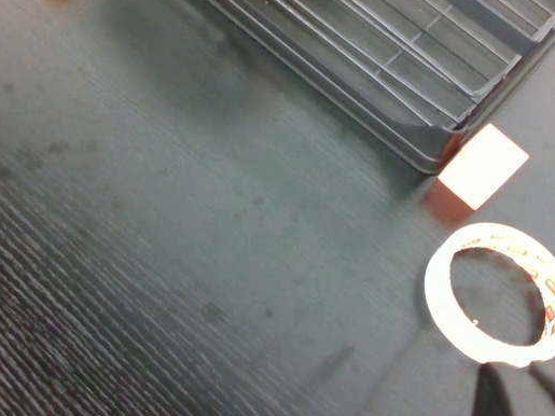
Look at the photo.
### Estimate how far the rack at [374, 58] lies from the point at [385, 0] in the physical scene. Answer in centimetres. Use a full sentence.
The distance separating the point at [385, 0] and the rack at [374, 58] is roughly 8.6 centimetres.

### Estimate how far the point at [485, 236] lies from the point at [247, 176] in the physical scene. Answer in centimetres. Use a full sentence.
The distance separating the point at [247, 176] and the point at [485, 236] is roughly 16.9 centimetres.

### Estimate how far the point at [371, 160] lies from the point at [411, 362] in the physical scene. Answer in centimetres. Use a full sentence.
The distance separating the point at [411, 362] and the point at [371, 160] is roughly 15.1 centimetres.

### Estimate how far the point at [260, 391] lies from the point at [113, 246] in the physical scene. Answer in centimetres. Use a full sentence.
The distance separating the point at [113, 246] and the point at [260, 391] is roughly 12.3 centimetres.

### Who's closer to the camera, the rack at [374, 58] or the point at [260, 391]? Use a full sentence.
Comparing the rack at [374, 58] and the point at [260, 391], the smaller distance from the camera belongs to the point at [260, 391].

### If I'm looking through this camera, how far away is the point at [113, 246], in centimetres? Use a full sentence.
In camera coordinates, the point at [113, 246] has a depth of 39.3 centimetres.

